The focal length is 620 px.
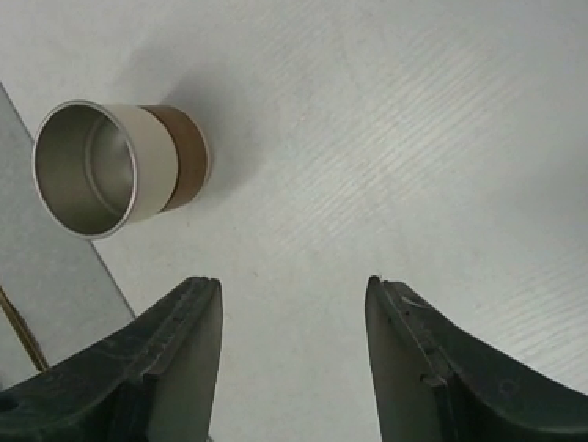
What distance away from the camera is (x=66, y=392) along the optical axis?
0.254 ft

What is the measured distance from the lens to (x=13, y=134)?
472 millimetres

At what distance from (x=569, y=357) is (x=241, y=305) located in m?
0.200

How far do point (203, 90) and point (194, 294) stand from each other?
0.289 meters

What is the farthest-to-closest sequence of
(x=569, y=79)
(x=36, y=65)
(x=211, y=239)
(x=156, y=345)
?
(x=36, y=65) > (x=211, y=239) > (x=569, y=79) > (x=156, y=345)

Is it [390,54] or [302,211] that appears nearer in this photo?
[390,54]

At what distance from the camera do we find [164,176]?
1.158 ft

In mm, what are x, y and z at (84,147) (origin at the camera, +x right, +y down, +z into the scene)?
(-132, -46, 386)

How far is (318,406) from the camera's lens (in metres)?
0.401

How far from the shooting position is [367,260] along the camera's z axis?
0.368m

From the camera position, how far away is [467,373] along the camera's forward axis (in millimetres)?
85

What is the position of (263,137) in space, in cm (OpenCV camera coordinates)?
(-1.9, -5.2, 38.2)

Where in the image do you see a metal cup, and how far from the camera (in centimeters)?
[118,165], 40.7 centimeters

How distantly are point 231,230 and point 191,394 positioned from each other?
290 millimetres

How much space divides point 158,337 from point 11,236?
0.442 metres

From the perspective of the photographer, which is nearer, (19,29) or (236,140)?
(236,140)

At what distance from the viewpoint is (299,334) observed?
15.62 inches

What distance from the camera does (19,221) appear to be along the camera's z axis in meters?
0.486
